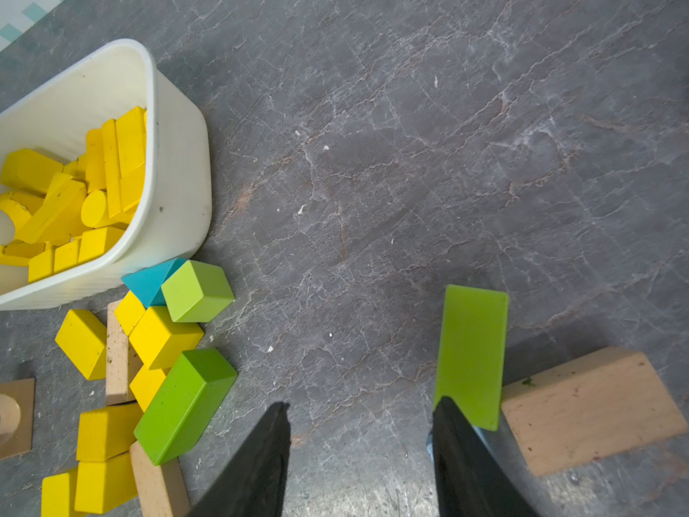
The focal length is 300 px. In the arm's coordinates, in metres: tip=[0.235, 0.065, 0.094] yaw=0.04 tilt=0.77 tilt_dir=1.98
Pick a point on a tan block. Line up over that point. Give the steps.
Tan block: at (592, 409)
Going straight down, the gripper lands at: (407, 384)
Error right in the image ≈ 0.081 m
Error up in the image ≈ -0.001 m
Image right, in the arm's axes = (cos(yaw), sin(yaw)) = (cos(0.04), sin(0.04)) = (0.999, 0.040)
Image up, in the arm's axes = (-sin(yaw), cos(yaw)) = (-0.040, 0.999)
Move = error right · image right + error up · image up = 0.081 · (0.999, 0.040) + (-0.001) · (-0.040, 0.999) = (0.081, 0.002) m
New position = tip + move = (0.235, 0.065) + (0.081, 0.002) = (0.316, 0.067) m
Length of the move = √(0.081² + 0.002²) = 0.081 m
Already lined up (within 0.02 m)? 0.081 ≥ 0.02, so no
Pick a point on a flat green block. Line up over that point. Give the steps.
Flat green block: at (472, 353)
Going straight down, the gripper lands at: (407, 384)
Error right in the image ≈ 0.036 m
Error up in the image ≈ 0.019 m
Image right, in the arm's axes = (cos(yaw), sin(yaw)) = (cos(0.04), sin(0.04)) = (0.999, 0.040)
Image up, in the arm's axes = (-sin(yaw), cos(yaw)) = (-0.040, 0.999)
Move = error right · image right + error up · image up = 0.036 · (0.999, 0.040) + 0.019 · (-0.040, 0.999) = (0.035, 0.020) m
New position = tip + move = (0.235, 0.065) + (0.035, 0.020) = (0.270, 0.085) m
Length of the move = √(0.035² + 0.020²) = 0.040 m
Already lined up (within 0.02 m)? 0.040 ≥ 0.02, so no
